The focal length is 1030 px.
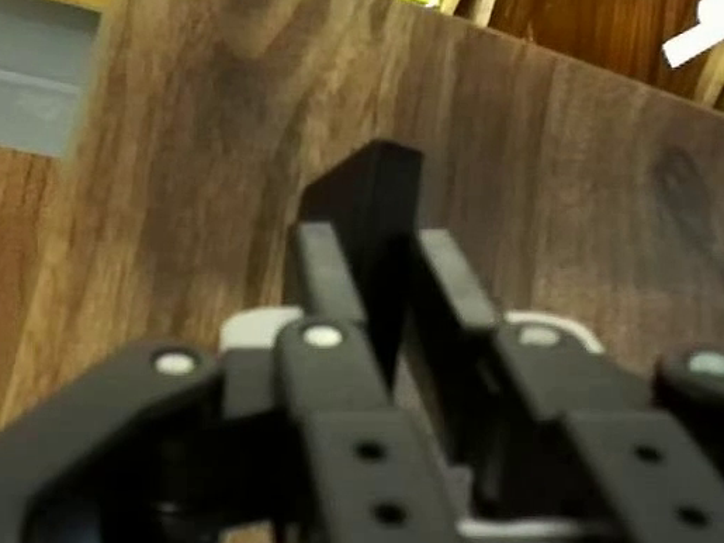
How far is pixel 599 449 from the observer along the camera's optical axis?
0.10 m

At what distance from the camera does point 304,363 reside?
124 millimetres

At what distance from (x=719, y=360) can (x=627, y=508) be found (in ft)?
0.13

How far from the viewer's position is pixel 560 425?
4.31 inches

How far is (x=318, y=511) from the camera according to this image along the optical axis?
93 mm

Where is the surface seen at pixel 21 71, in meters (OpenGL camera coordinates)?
(-0.248, 0.146, -0.720)

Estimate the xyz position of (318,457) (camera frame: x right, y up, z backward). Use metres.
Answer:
(-0.004, -0.017, -0.099)

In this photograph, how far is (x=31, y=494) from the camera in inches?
3.74

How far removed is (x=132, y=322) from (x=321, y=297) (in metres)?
0.08

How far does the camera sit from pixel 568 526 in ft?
0.34

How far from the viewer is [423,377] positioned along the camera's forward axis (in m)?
0.16

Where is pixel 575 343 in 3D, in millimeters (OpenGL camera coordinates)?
(26, -9, -135)

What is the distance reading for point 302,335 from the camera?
0.428 feet

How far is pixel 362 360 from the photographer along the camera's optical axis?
0.414 ft
